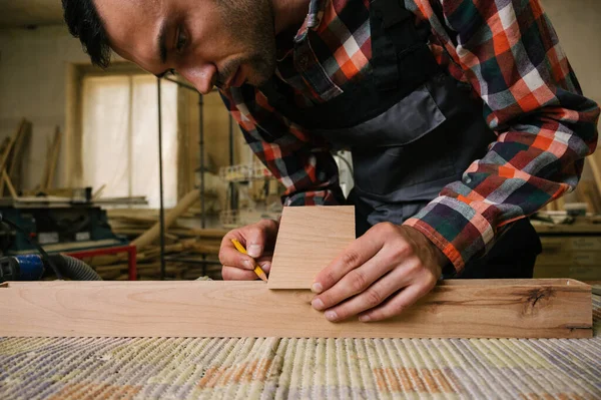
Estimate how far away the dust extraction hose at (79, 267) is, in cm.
109.9
